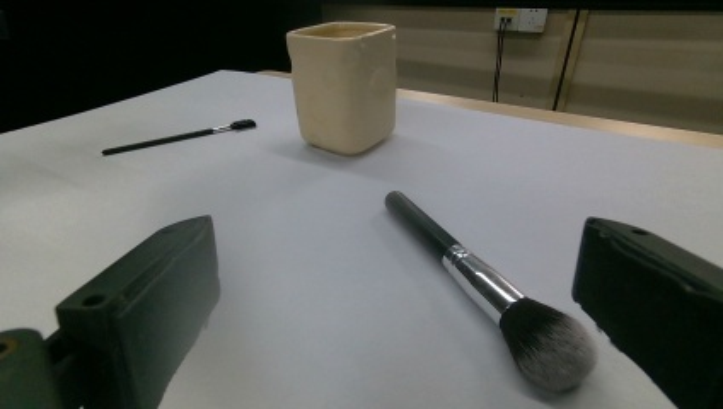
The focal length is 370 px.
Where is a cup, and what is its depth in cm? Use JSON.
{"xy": [341, 51], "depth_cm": 30.2}
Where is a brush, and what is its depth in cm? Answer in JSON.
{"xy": [551, 345], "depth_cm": 15.4}
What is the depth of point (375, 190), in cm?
30.8
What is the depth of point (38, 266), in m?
0.25
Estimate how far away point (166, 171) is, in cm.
35.7
